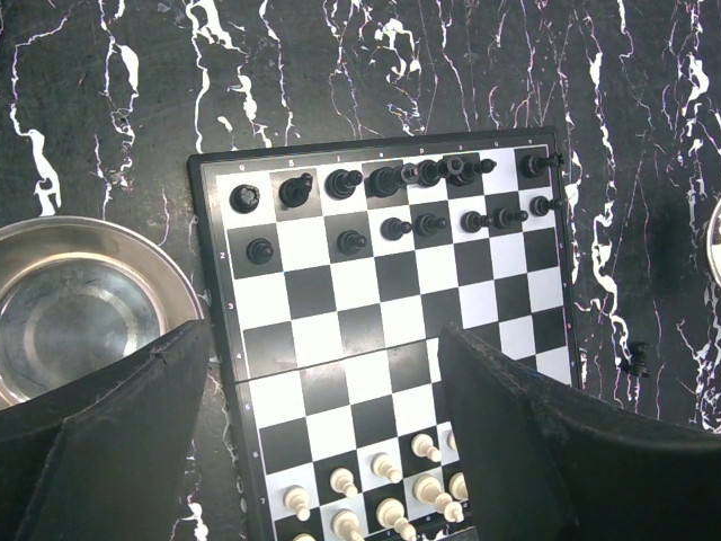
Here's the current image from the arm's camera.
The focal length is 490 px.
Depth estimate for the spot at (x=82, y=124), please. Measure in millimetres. Looks like 277 mm.
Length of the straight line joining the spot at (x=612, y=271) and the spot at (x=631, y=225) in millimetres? Around 45 mm.
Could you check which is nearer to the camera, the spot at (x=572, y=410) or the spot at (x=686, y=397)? The spot at (x=572, y=410), by the look of it.
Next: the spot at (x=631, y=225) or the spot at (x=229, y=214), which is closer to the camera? The spot at (x=229, y=214) is closest.
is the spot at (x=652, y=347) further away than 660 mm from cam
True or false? False
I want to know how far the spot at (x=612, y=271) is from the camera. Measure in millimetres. Around 442 mm.
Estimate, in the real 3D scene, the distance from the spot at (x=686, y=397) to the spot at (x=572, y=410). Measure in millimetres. I get 499 mm.
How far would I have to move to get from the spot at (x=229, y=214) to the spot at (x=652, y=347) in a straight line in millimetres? About 402 mm, straight-line.
